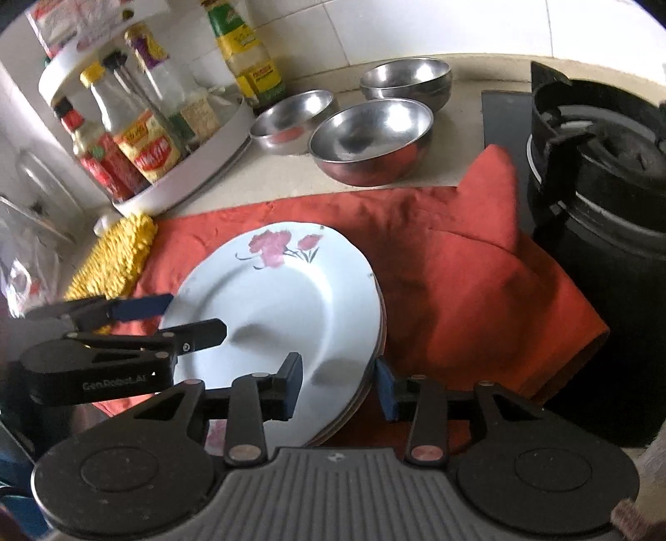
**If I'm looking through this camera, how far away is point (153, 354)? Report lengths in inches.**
Roughly 5.3 in.

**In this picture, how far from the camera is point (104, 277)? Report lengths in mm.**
Roughly 371 mm.

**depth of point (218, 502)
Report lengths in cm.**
Roughly 4.1 cm.

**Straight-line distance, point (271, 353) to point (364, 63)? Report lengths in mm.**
Roughly 460 mm.

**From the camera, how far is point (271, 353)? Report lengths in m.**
Roughly 0.172 m.

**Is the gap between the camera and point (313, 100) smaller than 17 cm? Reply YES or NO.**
NO.

